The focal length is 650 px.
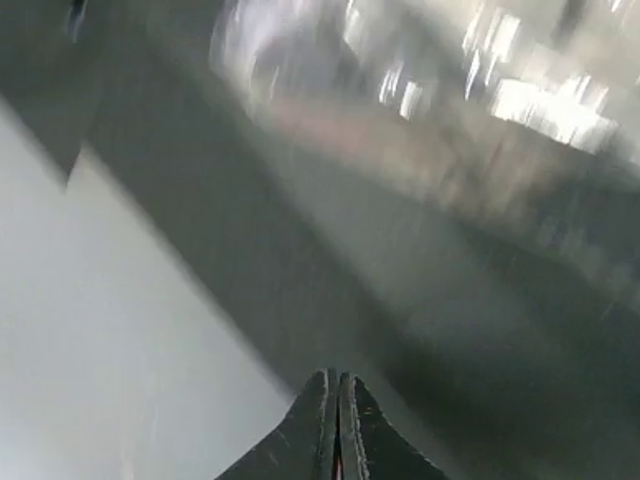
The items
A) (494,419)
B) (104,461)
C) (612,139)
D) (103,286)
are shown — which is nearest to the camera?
(612,139)

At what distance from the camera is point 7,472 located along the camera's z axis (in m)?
0.306

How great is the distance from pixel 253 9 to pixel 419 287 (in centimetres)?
7.8

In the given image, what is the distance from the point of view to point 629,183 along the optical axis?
0.409ft

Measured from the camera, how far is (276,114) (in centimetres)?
16.6

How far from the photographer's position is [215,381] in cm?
20.6

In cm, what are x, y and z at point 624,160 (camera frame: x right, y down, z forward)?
(5.9, -1.5, 12.5)

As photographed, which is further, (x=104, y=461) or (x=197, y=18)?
(x=104, y=461)

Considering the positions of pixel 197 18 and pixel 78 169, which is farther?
pixel 78 169

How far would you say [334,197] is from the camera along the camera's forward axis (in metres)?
0.163

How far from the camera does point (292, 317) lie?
0.180 metres

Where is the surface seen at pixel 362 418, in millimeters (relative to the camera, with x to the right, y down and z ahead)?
(7, 30, 108)

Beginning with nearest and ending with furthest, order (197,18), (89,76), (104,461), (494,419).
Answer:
(494,419) < (197,18) < (89,76) < (104,461)

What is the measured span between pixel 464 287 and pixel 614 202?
0.038 metres

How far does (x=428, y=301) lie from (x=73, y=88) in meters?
0.128

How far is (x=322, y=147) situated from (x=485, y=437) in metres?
0.082

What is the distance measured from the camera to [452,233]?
0.482 feet

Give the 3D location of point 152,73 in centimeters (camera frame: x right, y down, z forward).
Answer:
(-4.6, -4.5, 18.6)

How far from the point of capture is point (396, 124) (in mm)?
149

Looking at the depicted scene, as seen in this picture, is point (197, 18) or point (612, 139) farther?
point (197, 18)

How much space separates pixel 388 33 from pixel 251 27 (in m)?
0.037

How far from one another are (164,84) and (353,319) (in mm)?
83

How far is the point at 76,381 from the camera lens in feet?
0.824
